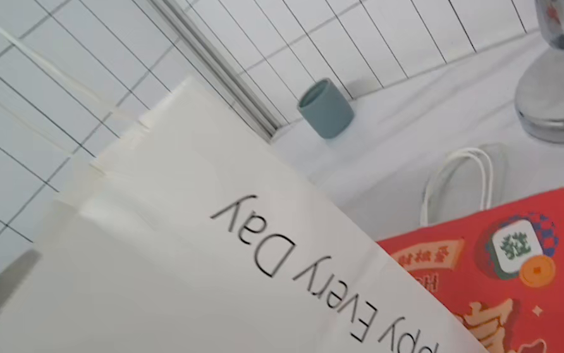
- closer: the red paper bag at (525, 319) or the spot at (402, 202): The red paper bag at (525, 319)
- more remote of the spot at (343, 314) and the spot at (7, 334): The spot at (343, 314)
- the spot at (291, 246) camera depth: 20.1 cm
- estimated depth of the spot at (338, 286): 21.1 cm
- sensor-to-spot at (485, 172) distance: 42.0 cm
